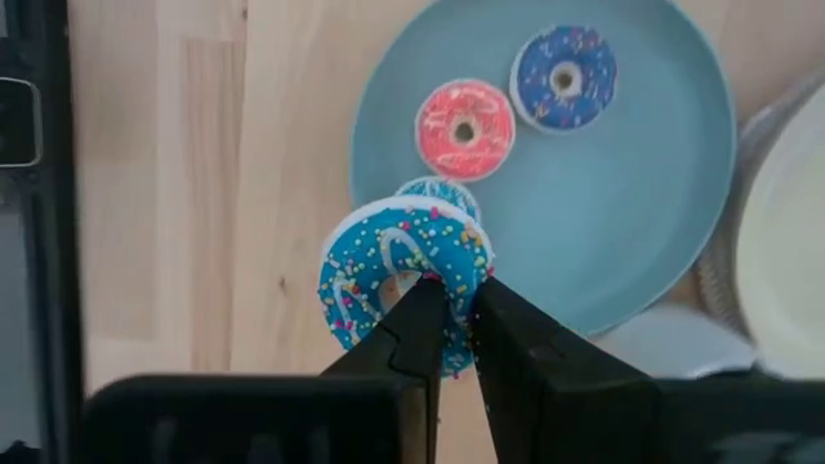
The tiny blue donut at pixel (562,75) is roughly 48mm across.
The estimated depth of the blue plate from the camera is 217mm.
